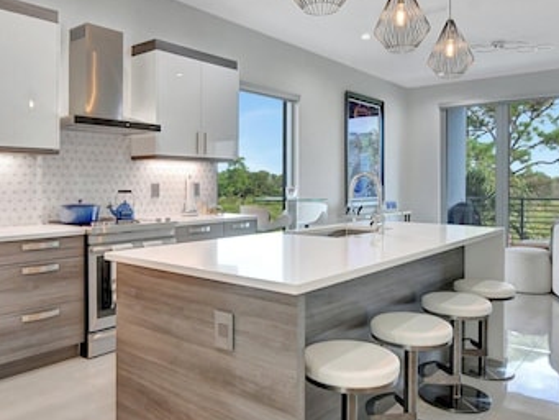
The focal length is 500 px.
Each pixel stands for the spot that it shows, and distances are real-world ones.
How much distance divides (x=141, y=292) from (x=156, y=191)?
2554 mm

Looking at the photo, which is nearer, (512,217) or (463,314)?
(463,314)

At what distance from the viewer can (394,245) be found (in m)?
2.55

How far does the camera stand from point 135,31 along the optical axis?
4335mm

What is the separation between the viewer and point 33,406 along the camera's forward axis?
112 inches

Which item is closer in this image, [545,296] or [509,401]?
[509,401]

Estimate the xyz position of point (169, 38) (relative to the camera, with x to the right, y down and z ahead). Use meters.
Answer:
(-1.05, -1.65, 4.64)

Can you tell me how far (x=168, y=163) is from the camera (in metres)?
4.73

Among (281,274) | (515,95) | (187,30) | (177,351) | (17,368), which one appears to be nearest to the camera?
(281,274)

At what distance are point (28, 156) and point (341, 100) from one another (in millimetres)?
4538

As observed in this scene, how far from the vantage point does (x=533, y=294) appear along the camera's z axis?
5.54m

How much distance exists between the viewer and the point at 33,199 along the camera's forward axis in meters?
3.75

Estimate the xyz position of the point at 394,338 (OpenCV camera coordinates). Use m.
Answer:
(0.48, 0.54, 2.14)

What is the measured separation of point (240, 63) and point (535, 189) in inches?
199

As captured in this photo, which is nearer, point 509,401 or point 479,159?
point 509,401

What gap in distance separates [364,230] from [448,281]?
76cm

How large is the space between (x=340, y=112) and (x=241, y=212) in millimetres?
2587

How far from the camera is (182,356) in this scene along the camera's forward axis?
6.73ft

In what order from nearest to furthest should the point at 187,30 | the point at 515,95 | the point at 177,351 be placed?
the point at 177,351 < the point at 187,30 < the point at 515,95

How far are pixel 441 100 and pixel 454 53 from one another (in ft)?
17.3

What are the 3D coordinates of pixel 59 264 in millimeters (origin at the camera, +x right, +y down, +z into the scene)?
(-1496, 365, 3393)

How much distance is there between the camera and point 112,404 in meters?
2.87

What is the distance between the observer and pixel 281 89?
5.95 metres
